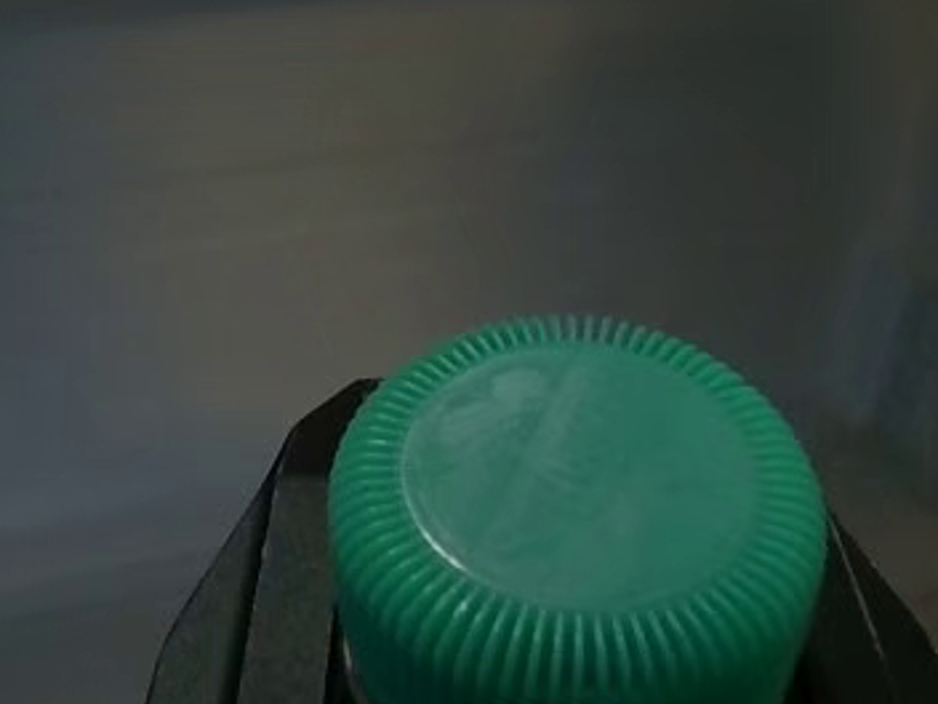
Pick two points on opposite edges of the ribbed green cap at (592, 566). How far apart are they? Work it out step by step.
True size ~ 2.9 cm
Edges: (337, 566), (822, 566)
Size in pixels = 822 - 337 = 485 px
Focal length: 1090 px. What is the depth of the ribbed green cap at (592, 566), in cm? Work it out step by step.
Depth = focal length * true size / size in pixels = 1090 * 2.9 / 485 = 6.5 cm
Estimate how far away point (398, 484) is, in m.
0.066
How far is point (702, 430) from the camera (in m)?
0.070
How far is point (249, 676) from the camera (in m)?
0.069
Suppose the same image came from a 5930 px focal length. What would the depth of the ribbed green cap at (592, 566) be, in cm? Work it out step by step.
Depth = focal length * true size / size in pixels = 5930 * 2.9 / 485 = 35.5 cm
